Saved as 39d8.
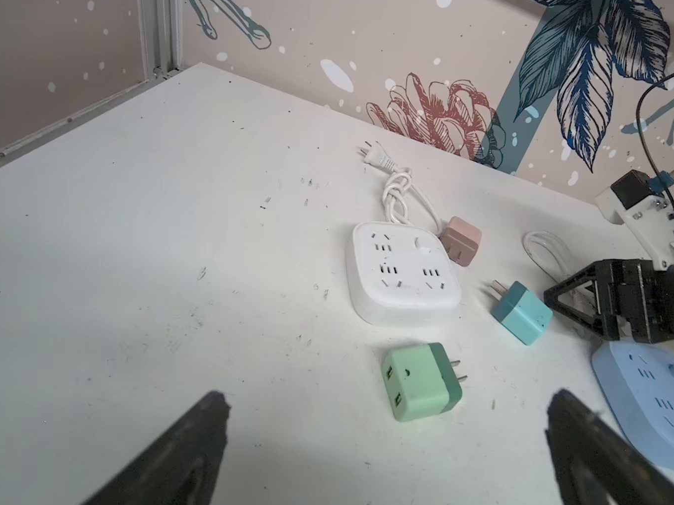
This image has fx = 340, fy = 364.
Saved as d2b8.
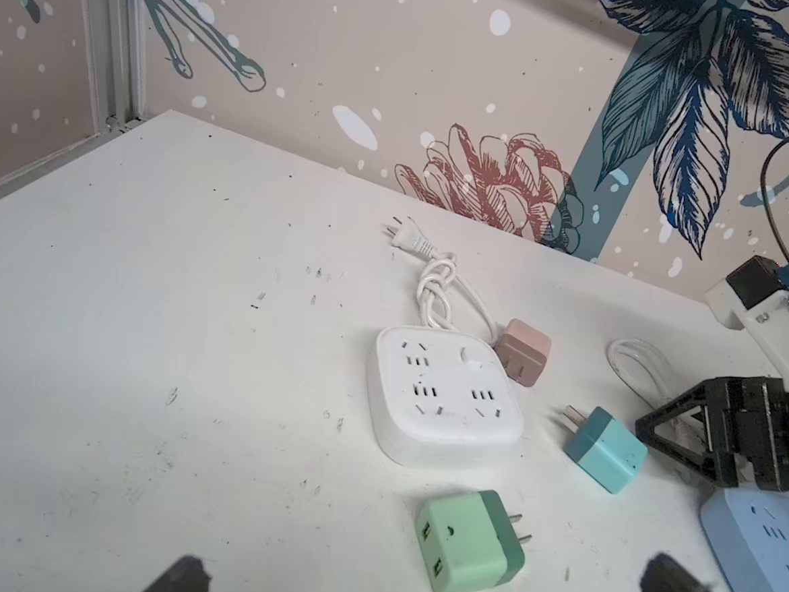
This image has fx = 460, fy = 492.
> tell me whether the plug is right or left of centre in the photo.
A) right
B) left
A
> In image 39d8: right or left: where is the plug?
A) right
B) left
A
